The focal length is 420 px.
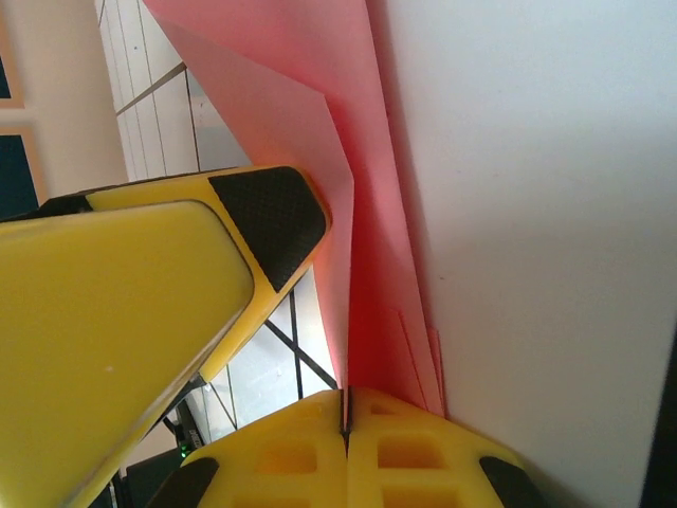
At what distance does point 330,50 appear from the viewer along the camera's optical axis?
0.255ft

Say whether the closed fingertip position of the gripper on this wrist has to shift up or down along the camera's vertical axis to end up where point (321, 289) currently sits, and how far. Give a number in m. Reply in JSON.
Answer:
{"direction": "up", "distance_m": 0.027}

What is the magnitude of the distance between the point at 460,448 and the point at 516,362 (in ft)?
0.06

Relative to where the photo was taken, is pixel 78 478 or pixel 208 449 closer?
pixel 78 478

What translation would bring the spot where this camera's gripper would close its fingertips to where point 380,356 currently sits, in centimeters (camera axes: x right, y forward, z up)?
(0.7, -0.5, 1.4)

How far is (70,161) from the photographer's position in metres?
0.55

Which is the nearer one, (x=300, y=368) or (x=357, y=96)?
(x=357, y=96)

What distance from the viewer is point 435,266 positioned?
72 millimetres

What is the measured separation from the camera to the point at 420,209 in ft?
0.24

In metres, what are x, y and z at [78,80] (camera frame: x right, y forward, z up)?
(-0.333, 0.531, 0.228)

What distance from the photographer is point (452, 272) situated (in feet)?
0.23

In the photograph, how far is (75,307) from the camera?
47 mm

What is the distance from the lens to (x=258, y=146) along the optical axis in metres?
0.10

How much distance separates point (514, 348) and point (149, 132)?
33.0 cm

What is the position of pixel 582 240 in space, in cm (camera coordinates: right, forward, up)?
(2.9, 4.9, 0.2)

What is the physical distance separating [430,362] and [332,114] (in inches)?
1.99

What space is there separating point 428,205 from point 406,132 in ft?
0.04

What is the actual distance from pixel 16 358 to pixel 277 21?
0.249ft

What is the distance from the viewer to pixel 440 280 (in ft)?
0.24

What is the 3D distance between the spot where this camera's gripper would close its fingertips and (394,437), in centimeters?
2.4

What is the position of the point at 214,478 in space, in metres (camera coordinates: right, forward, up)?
(-0.018, 0.059, -0.031)

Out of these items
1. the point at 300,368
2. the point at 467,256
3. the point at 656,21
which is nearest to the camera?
the point at 656,21

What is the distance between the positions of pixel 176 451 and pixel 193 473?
1.325ft

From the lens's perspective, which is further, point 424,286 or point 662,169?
point 424,286

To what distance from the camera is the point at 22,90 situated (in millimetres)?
509

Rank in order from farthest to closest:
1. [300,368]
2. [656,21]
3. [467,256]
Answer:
[300,368]
[467,256]
[656,21]

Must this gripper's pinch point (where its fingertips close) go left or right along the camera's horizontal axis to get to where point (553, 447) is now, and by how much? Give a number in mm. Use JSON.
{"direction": "right", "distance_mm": 28}
